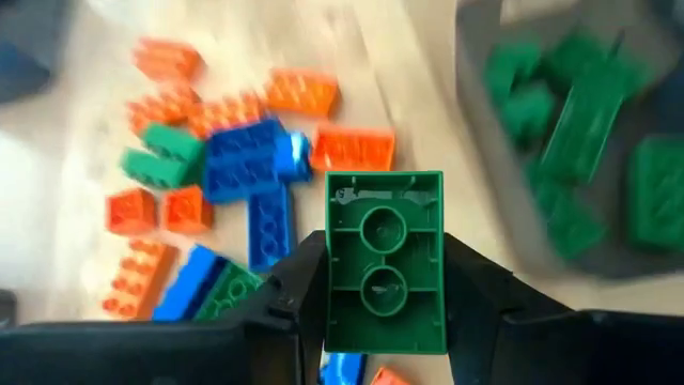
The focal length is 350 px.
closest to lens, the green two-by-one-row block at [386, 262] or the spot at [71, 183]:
The green two-by-one-row block at [386, 262]
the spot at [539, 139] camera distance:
0.250 metres
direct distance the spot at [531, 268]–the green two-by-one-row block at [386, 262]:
0.187 metres
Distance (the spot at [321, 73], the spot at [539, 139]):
0.200 metres
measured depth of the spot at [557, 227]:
0.223 metres
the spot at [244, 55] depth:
0.362 metres
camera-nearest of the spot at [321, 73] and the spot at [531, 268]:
The spot at [531, 268]
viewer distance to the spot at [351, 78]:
0.325 metres
